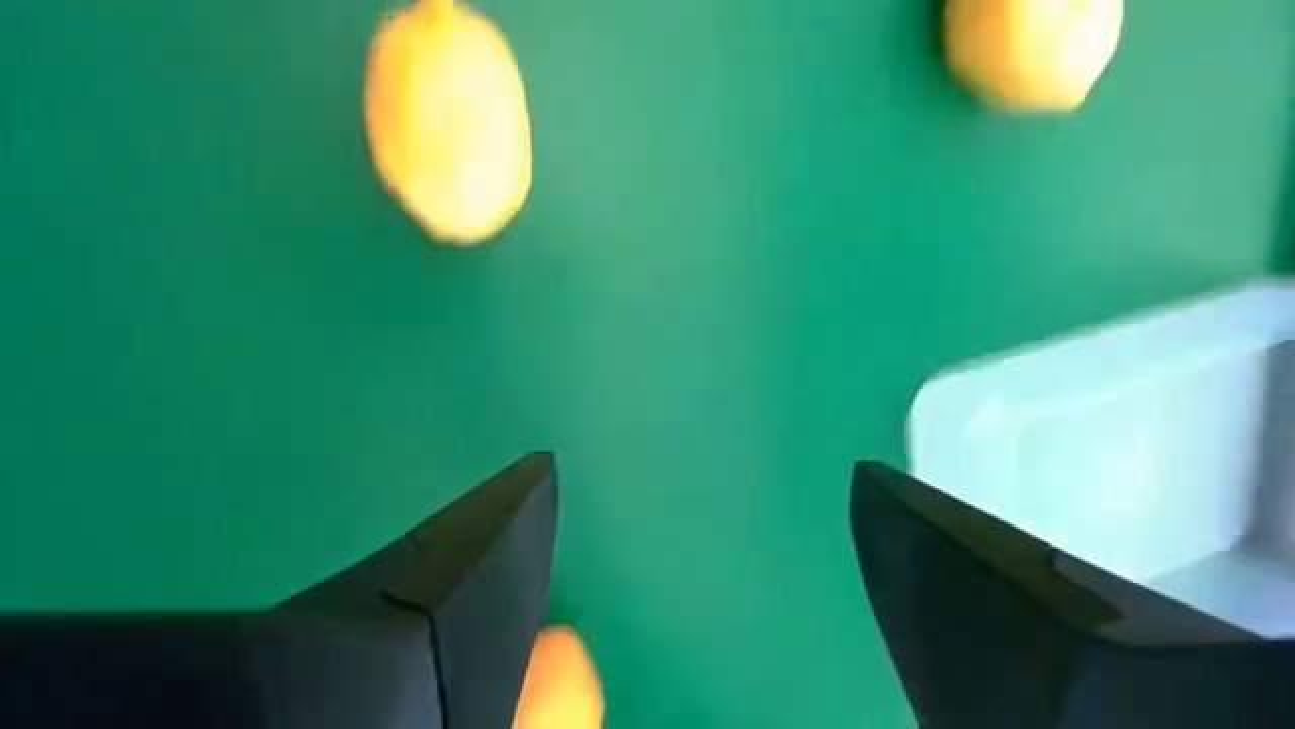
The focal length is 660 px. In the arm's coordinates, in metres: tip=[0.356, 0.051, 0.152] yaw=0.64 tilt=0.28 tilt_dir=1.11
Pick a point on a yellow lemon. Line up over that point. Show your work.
Yellow lemon: at (448, 122)
Going straight down, the gripper lands at: (577, 326)
Gap right in the image: about -0.043 m
Gap up in the image: about 0.068 m
Image right, in the arm's axes = (cos(yaw), sin(yaw)) = (cos(0.64), sin(0.64)) = (0.802, 0.597)
Image up, in the arm's axes = (-sin(yaw), cos(yaw)) = (-0.597, 0.802)
Move = gap right * image right + gap up * image up = -0.043 * (0.802, 0.597) + 0.068 * (-0.597, 0.802) = (-0.075, 0.029) m
Goal = tip + move = (0.356, 0.051) + (-0.075, 0.029) = (0.281, 0.080) m
Distance to move = sqrt((-0.075)^2 + 0.029^2) = 0.080 m
Lined up before moving (within 0.02 m)? 0.080 >= 0.02, so no
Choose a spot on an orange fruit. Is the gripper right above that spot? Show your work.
Orange fruit: at (559, 699)
Going straight down, the gripper lands at: (577, 326)
Gap right in the image: about -0.016 m
Gap up in the image: about -0.129 m
Image right, in the arm's axes = (cos(yaw), sin(yaw)) = (cos(0.64), sin(0.64)) = (0.802, 0.597)
Image up, in the arm's axes = (-sin(yaw), cos(yaw)) = (-0.597, 0.802)
Move = gap right * image right + gap up * image up = -0.016 * (0.802, 0.597) + (-0.129) * (-0.597, 0.802) = (0.064, -0.113) m
Goal = tip + move = (0.356, 0.051) + (0.064, -0.113) = (0.420, -0.062) m
Distance to move = sqrt(0.064^2 + (-0.113)^2) = 0.130 m
Lined up (within 0.02 m)? 0.130 >= 0.02, so no
